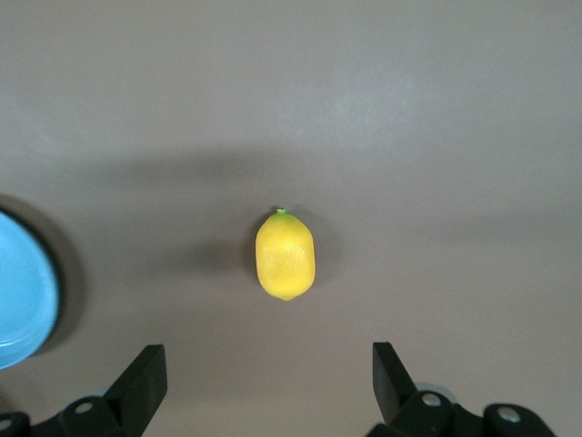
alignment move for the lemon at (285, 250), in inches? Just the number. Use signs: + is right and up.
(+0.2, +0.4)
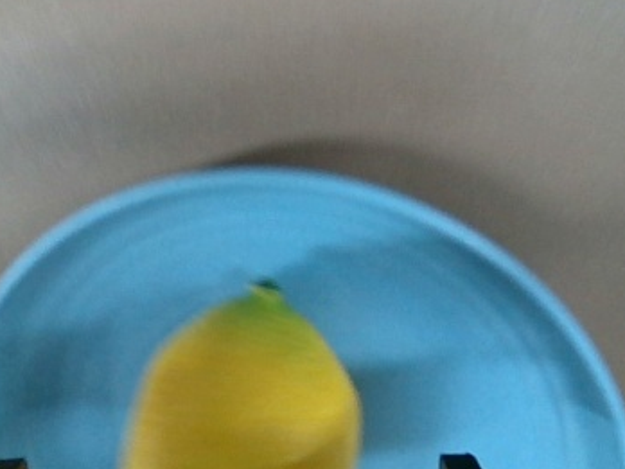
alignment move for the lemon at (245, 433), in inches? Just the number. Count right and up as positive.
(+0.1, +0.2)
